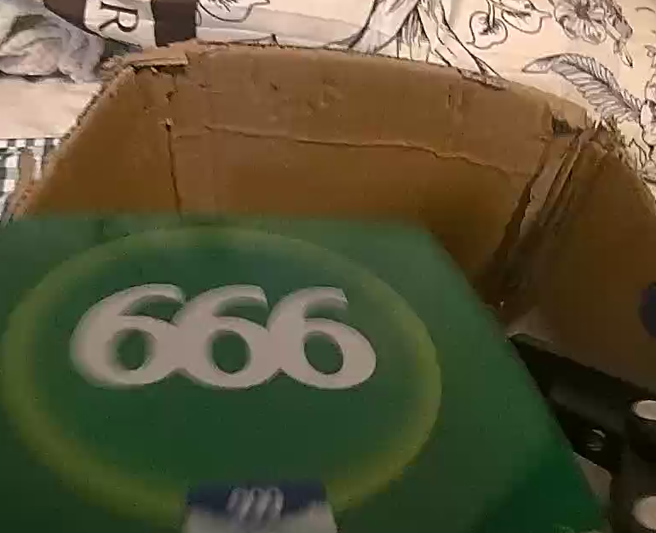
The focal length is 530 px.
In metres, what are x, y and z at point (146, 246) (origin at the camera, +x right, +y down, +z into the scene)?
(-0.030, -0.004, 0.083)

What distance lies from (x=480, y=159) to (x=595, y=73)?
0.262 metres

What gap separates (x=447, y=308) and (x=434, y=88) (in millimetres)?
162

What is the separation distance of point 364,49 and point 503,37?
0.120 metres

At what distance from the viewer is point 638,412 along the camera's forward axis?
80 millimetres

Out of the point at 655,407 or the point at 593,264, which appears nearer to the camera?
the point at 655,407

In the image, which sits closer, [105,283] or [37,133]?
[105,283]

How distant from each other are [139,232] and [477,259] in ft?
0.778

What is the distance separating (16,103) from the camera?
442 millimetres

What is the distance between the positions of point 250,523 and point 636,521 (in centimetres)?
5.5

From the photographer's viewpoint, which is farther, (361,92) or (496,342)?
(361,92)

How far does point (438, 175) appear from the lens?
0.826 feet

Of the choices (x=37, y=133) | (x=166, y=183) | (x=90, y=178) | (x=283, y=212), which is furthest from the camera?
(x=37, y=133)

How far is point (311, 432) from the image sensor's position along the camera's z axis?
6.0 centimetres

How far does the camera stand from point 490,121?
8.95 inches

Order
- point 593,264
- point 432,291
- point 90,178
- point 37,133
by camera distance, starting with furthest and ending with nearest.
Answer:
point 37,133, point 593,264, point 90,178, point 432,291

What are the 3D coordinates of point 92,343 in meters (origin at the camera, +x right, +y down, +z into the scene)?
(-0.031, 0.010, 0.064)

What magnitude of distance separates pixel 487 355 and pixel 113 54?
0.510 m

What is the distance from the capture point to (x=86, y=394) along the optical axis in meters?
0.058

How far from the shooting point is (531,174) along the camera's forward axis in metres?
0.245

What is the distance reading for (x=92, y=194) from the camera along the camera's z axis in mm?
177

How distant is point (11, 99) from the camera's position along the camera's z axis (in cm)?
44.7

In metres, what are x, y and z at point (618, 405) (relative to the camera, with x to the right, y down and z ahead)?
(0.056, 0.023, 0.085)
